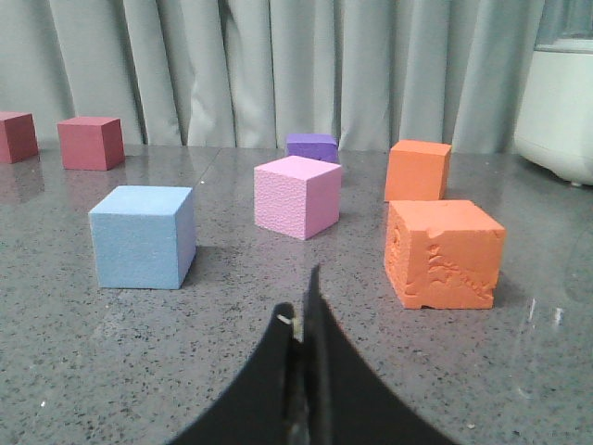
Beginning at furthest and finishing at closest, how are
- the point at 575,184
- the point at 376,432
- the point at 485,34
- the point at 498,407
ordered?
1. the point at 485,34
2. the point at 575,184
3. the point at 498,407
4. the point at 376,432

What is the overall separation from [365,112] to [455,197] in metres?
0.253

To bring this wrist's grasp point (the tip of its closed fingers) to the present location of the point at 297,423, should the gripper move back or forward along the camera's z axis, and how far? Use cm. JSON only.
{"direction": "back", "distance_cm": 2.9}

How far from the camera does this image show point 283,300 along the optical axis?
32.4 centimetres

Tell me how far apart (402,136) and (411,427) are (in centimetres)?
72.9

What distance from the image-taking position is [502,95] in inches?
28.97

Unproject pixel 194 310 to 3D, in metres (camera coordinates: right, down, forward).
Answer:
(-0.068, 0.067, 0.311)

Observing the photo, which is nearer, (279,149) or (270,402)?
(270,402)

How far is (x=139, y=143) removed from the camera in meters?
0.764

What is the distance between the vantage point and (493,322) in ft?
1.004

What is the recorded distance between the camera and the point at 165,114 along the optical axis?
0.744m

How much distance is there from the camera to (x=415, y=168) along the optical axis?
49.9cm

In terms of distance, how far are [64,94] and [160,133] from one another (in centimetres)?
16.2

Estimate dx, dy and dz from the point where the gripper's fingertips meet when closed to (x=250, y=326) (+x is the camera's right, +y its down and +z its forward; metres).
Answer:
(-0.031, 0.042, 0.178)

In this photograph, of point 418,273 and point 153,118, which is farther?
point 153,118

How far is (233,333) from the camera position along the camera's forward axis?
0.287 metres

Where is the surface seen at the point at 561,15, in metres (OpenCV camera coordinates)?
(0.381, -0.280, 0.655)

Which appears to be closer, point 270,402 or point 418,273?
point 270,402

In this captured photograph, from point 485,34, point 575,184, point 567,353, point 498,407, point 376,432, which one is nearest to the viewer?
point 376,432

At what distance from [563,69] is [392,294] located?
0.418 m

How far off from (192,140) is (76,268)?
436 mm

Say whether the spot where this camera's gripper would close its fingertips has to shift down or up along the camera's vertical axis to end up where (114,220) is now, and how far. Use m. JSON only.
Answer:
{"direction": "up", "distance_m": 0.026}

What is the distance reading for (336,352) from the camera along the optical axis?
8.7 cm

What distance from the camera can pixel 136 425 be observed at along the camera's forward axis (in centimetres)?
21.9

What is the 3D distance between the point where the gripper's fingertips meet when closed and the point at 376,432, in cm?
5.4

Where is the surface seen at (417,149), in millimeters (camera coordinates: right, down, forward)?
(136, -68, 503)

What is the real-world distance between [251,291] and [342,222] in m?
0.159
